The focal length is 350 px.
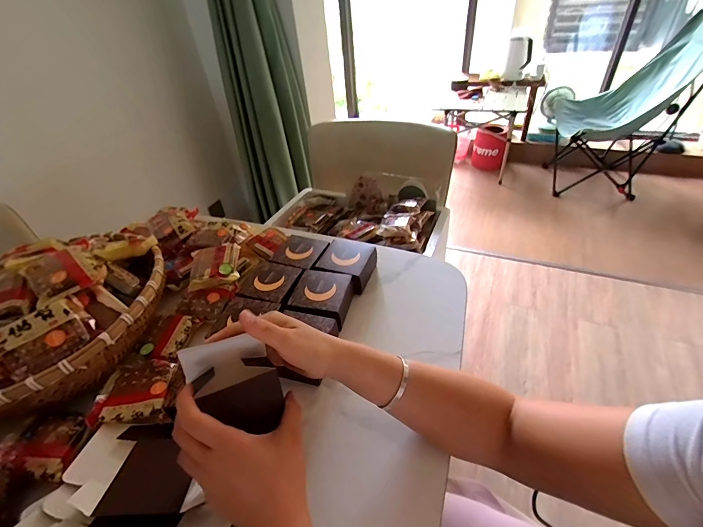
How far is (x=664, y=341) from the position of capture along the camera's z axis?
4.248 ft

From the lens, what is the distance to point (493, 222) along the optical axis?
1.898 metres

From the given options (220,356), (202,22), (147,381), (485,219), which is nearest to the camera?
(220,356)

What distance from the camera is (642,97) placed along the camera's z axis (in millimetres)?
1811

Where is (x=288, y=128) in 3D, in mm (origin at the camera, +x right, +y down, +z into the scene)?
(-244, -524, 1363)

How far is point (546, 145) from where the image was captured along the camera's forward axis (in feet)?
7.262

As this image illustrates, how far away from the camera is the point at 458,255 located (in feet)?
5.611

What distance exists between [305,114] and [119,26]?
2.244ft

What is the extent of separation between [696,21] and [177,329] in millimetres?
2330

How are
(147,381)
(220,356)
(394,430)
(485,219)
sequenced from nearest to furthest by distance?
(220,356) → (394,430) → (147,381) → (485,219)

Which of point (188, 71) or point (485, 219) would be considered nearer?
point (188, 71)

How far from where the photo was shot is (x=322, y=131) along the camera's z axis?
3.493ft

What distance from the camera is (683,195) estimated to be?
5.969 feet

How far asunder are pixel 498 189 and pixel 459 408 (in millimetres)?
1941

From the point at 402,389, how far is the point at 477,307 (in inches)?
44.97

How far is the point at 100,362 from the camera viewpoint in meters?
0.459

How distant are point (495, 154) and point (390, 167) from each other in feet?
4.338

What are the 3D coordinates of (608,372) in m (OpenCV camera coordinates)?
(0.897, 0.381, 1.227)

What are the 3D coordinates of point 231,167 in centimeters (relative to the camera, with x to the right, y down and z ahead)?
(-58.2, -46.6, 170.1)

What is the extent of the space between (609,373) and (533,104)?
1.542 meters

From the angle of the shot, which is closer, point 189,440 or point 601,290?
point 189,440

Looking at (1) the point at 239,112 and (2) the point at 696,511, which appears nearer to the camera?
(2) the point at 696,511

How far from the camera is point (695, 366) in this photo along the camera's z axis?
1224mm
